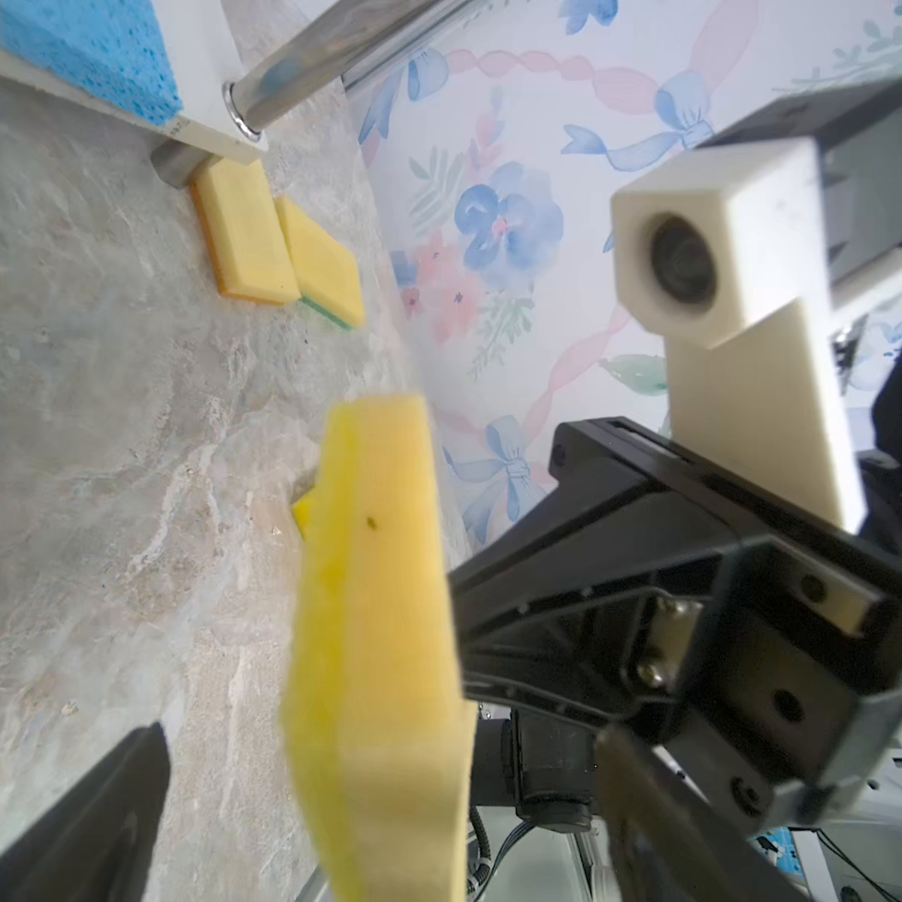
Which half, bottom or top, does the pale yellow sponge at [239, 223] occupy after the frame is given a three-quarter turn anticlockwise?
A) bottom
B) top
=> B)
If the pale yellow sponge at [239, 223] switched sides relative to the gripper, would it end up on the camera's left?
A) no
B) yes
=> A)
